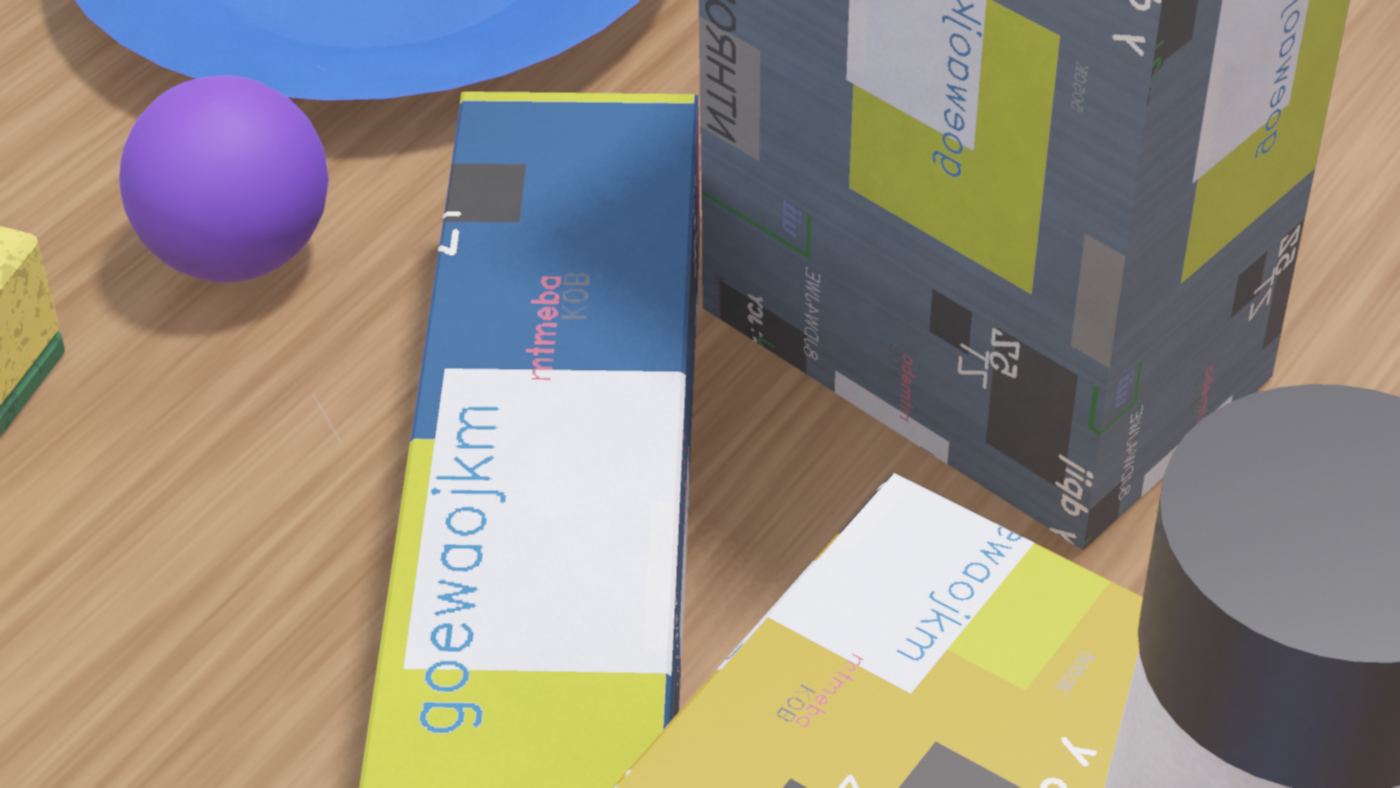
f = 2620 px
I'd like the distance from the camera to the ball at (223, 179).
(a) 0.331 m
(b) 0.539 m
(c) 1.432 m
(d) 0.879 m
(b)
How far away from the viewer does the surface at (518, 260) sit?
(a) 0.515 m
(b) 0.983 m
(a)
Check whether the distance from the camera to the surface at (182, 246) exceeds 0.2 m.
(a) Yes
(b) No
(a)
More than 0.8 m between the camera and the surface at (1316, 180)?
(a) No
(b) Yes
(a)
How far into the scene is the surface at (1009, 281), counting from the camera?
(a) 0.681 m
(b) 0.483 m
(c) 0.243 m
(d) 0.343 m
(b)
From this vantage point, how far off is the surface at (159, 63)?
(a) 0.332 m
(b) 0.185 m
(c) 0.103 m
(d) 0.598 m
(d)
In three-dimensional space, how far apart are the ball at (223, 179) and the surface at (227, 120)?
0.013 m
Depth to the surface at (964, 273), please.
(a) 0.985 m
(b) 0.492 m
(b)
